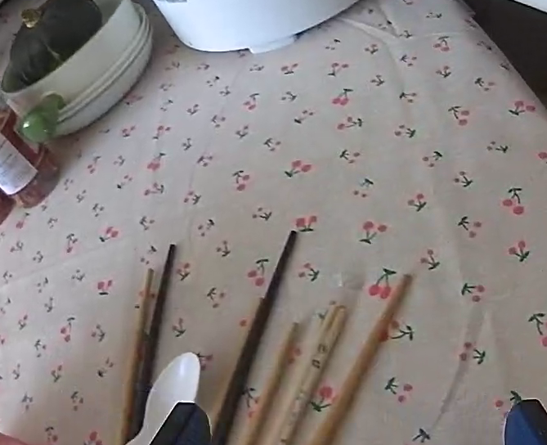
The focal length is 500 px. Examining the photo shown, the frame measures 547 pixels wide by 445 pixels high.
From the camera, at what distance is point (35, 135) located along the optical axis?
0.388 meters

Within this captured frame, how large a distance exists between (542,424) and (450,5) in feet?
1.213

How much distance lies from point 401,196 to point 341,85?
11.6cm

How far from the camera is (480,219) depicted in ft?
0.842

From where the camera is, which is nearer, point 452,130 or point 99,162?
point 452,130

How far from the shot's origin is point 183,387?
0.251 meters

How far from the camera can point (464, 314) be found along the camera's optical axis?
0.756ft

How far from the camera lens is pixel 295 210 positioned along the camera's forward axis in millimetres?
311

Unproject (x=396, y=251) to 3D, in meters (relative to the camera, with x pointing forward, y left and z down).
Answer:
(0.267, -0.066, 0.015)

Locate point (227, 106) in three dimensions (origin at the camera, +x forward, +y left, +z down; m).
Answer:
(0.395, 0.038, -0.092)

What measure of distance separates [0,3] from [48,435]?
20.15 inches

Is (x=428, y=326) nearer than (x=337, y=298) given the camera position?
Yes

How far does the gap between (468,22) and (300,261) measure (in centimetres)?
23.5

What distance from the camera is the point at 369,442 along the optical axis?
0.214 m

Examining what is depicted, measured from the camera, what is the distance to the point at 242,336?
27.4cm

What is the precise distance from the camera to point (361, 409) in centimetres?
22.5

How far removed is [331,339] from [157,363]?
109 mm

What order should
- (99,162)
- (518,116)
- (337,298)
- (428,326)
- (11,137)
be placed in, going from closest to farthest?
(428,326) < (337,298) < (518,116) < (11,137) < (99,162)

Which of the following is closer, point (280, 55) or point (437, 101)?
point (437, 101)

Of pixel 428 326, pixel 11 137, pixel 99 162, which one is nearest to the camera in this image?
pixel 428 326

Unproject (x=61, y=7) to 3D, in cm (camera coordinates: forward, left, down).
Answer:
(42.1, 20.7, -20.5)

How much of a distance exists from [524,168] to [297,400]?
0.181 meters

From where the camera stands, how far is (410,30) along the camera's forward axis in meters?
0.369
